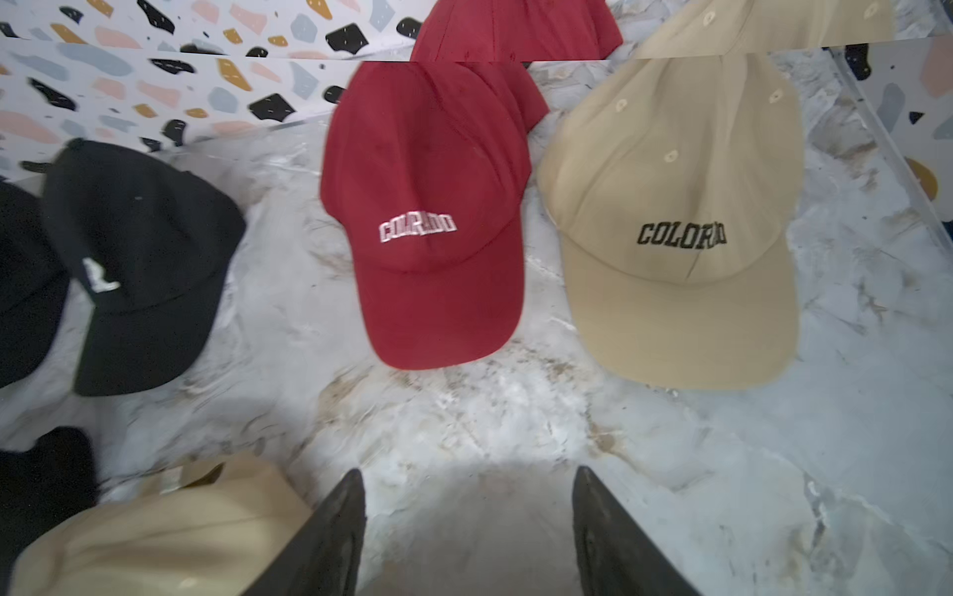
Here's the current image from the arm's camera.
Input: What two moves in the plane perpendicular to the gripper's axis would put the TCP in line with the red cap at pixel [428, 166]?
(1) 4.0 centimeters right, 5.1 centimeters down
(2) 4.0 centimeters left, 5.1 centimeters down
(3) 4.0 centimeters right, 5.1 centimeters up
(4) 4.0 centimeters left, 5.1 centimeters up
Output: (4) 4.0 centimeters left, 5.1 centimeters up
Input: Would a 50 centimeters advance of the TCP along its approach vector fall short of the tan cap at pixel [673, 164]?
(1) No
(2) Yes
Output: (1) No
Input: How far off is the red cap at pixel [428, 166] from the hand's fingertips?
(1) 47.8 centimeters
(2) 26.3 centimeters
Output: (2) 26.3 centimeters
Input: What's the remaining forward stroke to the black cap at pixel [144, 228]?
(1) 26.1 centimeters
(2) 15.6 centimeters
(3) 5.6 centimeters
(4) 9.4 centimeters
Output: (1) 26.1 centimeters
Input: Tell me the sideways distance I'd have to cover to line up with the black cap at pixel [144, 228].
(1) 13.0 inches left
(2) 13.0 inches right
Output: (1) 13.0 inches left
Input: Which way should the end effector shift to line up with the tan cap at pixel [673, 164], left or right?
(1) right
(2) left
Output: (1) right
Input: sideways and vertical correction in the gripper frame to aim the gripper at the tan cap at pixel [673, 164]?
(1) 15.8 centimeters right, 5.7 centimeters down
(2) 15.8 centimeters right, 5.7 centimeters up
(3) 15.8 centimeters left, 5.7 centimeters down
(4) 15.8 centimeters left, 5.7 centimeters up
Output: (2) 15.8 centimeters right, 5.7 centimeters up
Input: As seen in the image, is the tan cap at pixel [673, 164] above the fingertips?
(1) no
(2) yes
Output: (2) yes
